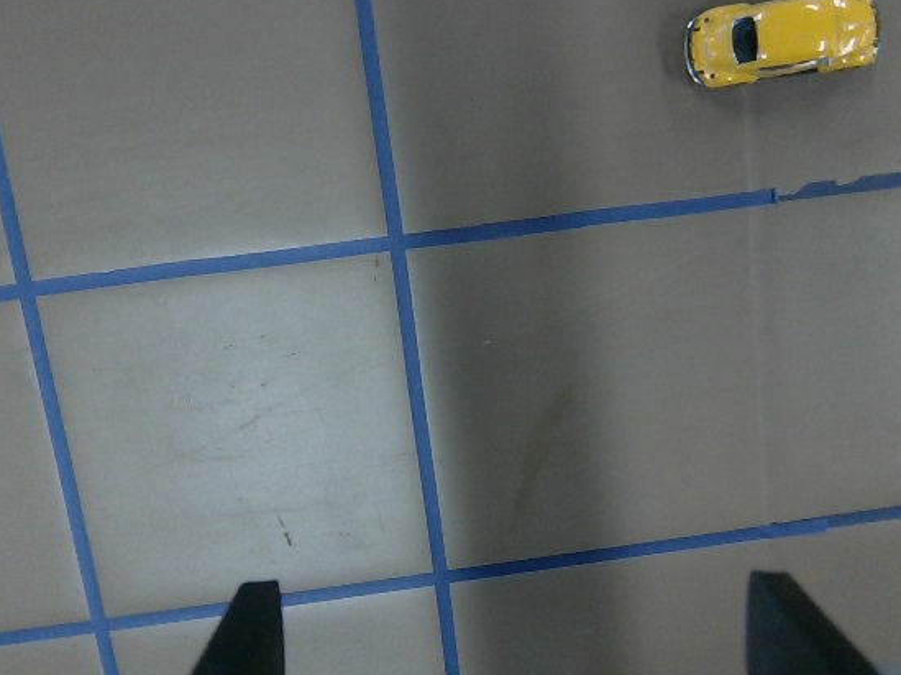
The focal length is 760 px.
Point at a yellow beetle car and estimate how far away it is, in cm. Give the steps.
Position in the image: (737, 41)
Endpoints: (684, 51), (876, 25)
Apparent size = √((876 - 684)² + (51 - 25)²) = 194 px
Physical size ≈ 11.4 cm
Depth = focal length × physical size / apparent size = 760 × 11.4 / 194 = 44.7 cm
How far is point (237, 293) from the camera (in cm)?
50.1
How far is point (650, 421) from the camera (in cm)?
53.2
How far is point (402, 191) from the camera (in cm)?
49.6
